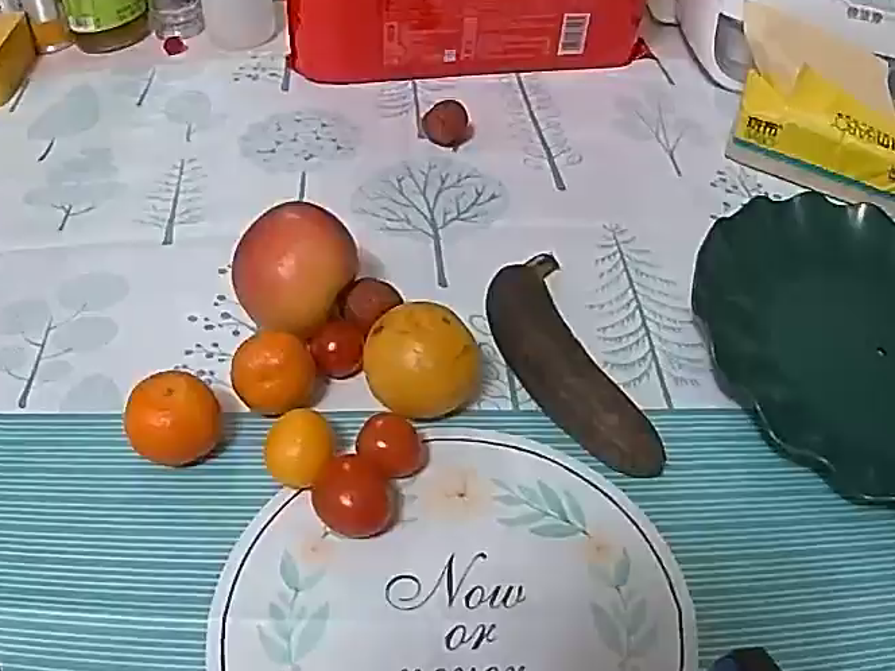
- A cursor meant for the big orange at (171, 415) was placed on the banana at (546, 355) by mistake. Which direction, as seen in this photo, corrects it: left or right?
= left
- If the image were flipped so that up becomes down, which side of the red apple at (291, 270) would the banana at (546, 355) be on, left or right?
= right
- To move the big orange at (171, 415) to the centre of the picture, should it be slid right or left?
= right
- With the camera held level facing south, which way from centre lies the green plate at (883, 361), west or east?
= west
- Should a rope on the red apple at (291, 270) be pulled leftwards to centre it in the frame?
= no
